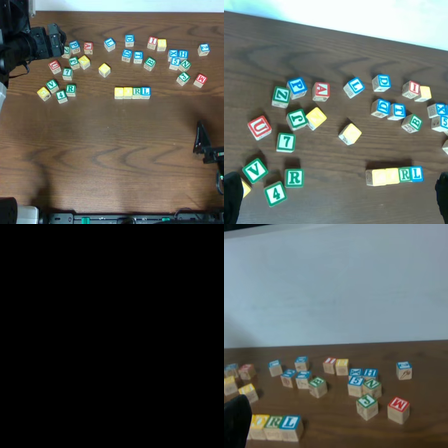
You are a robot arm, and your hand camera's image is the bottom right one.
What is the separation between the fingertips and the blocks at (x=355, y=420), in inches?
12.2 inches
